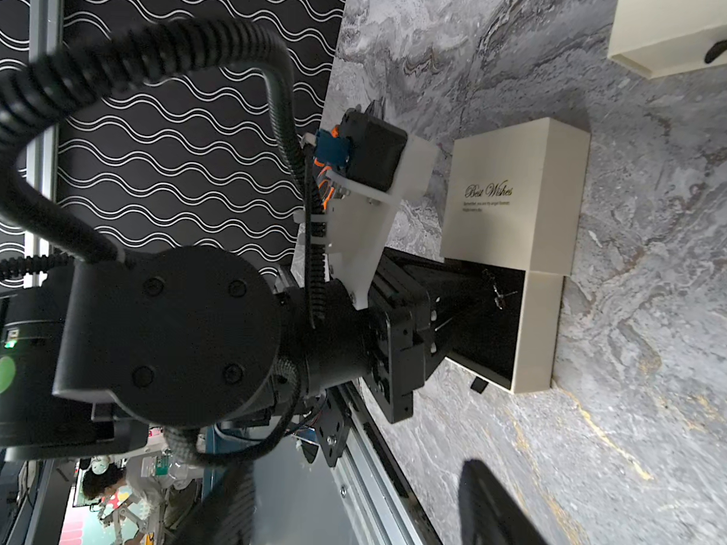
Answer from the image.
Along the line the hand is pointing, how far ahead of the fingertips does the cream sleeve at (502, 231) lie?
Something like 15.7 centimeters.
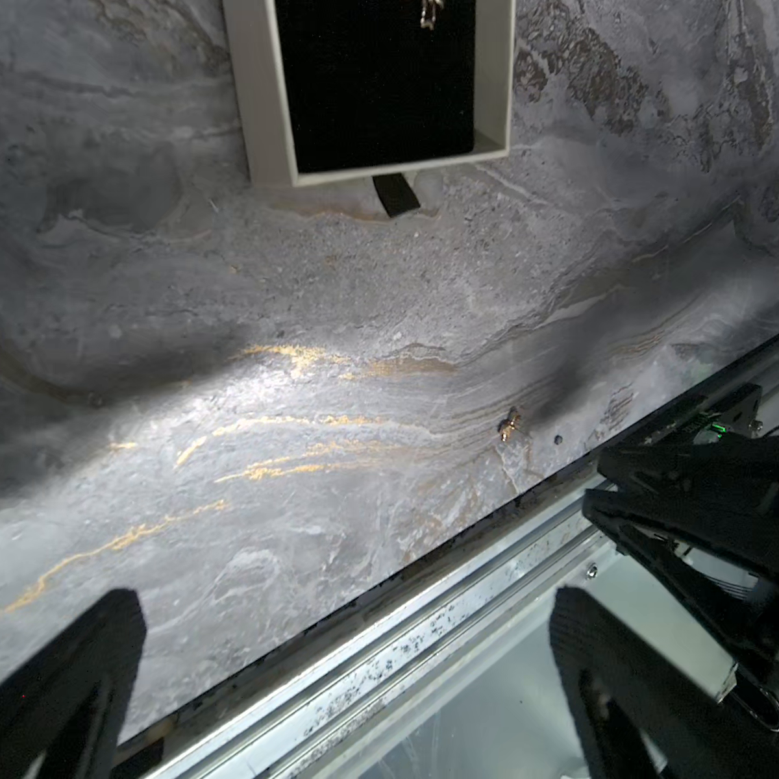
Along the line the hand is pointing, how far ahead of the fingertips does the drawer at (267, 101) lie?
Something like 5.7 centimeters.
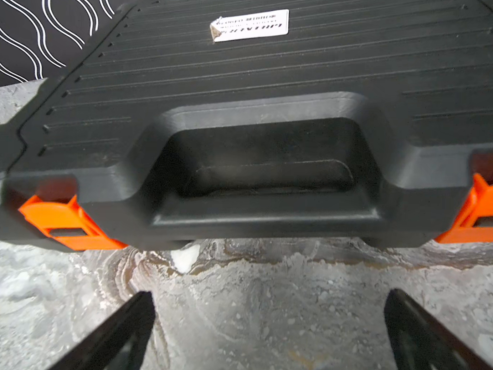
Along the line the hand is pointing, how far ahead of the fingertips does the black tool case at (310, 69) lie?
Something like 9.1 centimeters.
